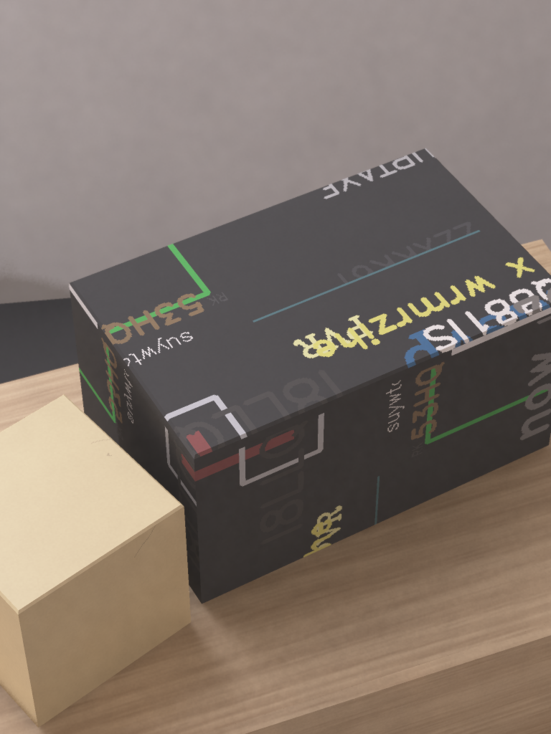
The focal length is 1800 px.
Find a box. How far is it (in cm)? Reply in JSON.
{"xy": [320, 364], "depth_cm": 51.4}
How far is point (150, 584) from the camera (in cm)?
50.6
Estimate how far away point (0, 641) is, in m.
0.496
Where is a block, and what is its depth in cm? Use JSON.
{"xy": [81, 560], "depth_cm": 48.1}
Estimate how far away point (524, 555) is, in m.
0.551
